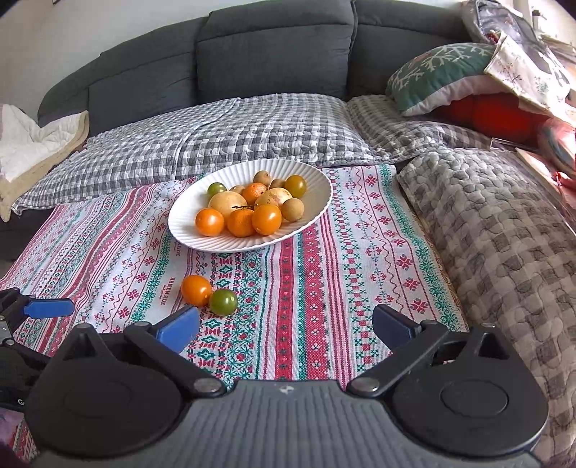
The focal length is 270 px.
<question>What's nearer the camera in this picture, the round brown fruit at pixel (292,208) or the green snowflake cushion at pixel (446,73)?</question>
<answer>the round brown fruit</answer>
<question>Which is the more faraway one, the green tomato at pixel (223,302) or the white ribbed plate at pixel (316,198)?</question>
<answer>the white ribbed plate</answer>
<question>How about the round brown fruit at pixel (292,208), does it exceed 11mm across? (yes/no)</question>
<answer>yes</answer>
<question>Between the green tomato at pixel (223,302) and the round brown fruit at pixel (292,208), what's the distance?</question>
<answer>approx. 125mm</answer>
